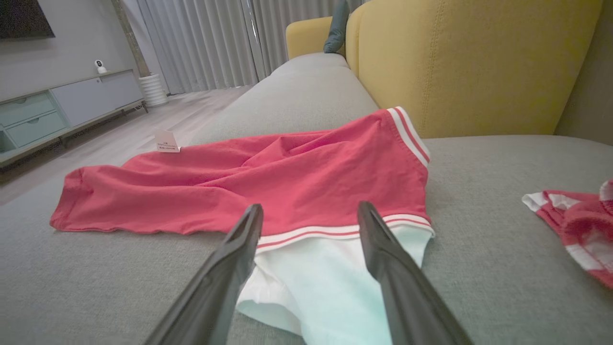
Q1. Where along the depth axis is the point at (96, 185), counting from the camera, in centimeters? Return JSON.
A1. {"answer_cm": 26.8}

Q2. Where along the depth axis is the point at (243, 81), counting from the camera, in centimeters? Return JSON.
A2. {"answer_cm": 356.2}

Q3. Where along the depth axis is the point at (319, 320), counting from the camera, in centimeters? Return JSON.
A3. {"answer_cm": 14.9}

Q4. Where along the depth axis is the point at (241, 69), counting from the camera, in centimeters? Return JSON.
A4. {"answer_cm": 347.4}

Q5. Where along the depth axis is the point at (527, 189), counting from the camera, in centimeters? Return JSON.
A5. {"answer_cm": 23.6}

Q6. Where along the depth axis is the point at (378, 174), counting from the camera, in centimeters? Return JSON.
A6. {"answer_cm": 22.4}

